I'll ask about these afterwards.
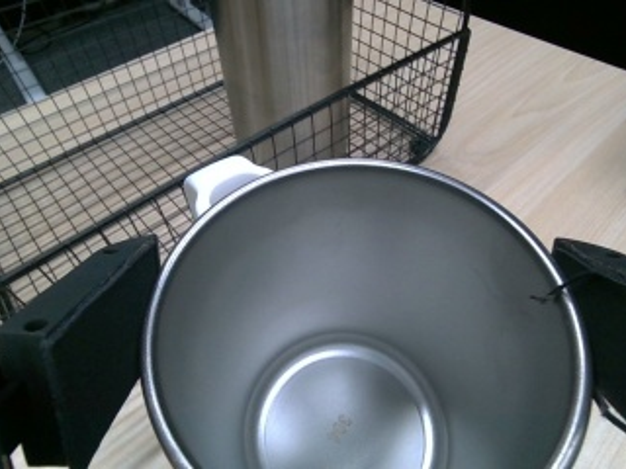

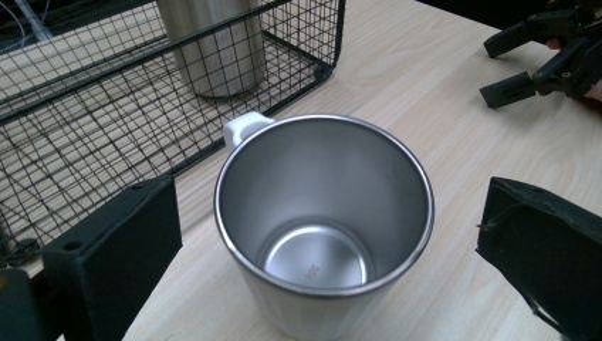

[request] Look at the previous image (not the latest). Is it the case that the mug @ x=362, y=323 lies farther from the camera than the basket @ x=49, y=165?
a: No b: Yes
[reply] a
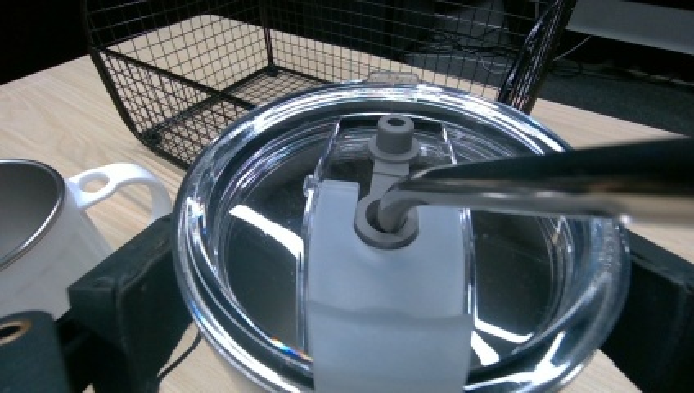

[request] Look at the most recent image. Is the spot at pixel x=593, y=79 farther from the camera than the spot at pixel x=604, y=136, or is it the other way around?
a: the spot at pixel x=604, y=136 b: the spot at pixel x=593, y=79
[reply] b
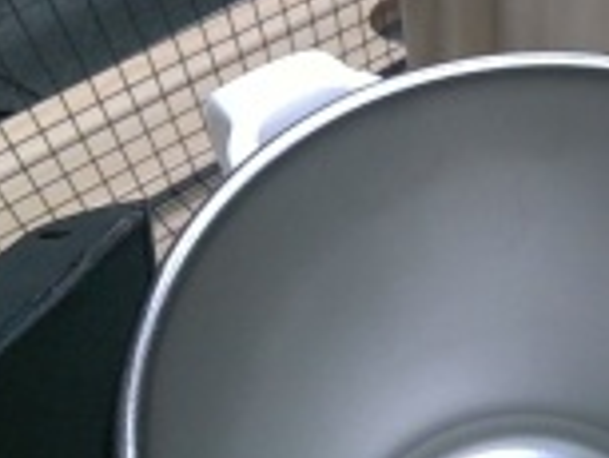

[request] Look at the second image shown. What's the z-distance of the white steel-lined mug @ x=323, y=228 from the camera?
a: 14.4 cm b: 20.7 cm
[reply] b
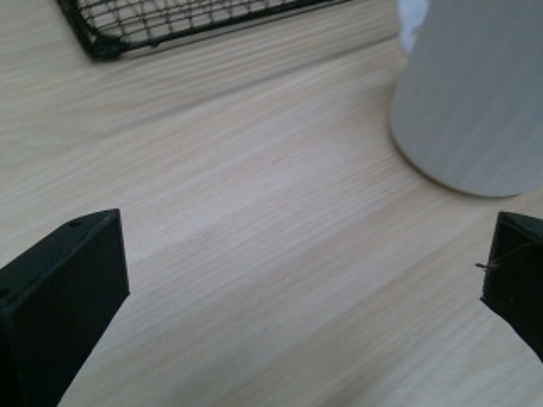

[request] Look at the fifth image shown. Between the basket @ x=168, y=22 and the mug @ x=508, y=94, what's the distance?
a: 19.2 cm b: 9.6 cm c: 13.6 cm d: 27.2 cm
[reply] a
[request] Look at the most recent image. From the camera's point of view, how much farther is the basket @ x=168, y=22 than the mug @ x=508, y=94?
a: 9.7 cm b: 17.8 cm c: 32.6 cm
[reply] a
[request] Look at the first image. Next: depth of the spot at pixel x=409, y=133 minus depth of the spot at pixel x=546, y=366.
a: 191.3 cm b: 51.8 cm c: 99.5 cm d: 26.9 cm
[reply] d
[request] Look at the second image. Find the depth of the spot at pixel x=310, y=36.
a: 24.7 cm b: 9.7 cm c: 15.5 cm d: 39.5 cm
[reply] d
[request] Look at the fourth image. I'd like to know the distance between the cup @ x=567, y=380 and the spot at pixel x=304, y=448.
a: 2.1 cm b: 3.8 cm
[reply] b
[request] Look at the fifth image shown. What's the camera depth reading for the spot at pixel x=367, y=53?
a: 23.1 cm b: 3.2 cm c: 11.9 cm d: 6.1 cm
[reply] a
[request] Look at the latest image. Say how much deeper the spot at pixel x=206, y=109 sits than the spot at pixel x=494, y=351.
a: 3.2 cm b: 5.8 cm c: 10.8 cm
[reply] b
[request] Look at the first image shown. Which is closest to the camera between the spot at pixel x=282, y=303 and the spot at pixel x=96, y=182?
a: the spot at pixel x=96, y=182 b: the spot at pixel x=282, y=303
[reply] b
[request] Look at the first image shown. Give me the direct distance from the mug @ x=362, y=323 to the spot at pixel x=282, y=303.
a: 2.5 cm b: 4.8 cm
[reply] a
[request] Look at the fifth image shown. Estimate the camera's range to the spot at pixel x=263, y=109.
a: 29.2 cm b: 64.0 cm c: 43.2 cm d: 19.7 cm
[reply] d
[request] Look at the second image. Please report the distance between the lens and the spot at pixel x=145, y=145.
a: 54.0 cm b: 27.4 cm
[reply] b
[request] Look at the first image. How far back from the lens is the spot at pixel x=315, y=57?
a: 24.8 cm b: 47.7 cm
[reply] a
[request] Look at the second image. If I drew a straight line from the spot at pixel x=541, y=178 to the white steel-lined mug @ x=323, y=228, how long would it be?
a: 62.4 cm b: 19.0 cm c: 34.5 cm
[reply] b
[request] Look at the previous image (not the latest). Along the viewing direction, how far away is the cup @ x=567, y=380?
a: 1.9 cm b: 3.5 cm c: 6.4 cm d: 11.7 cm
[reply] d
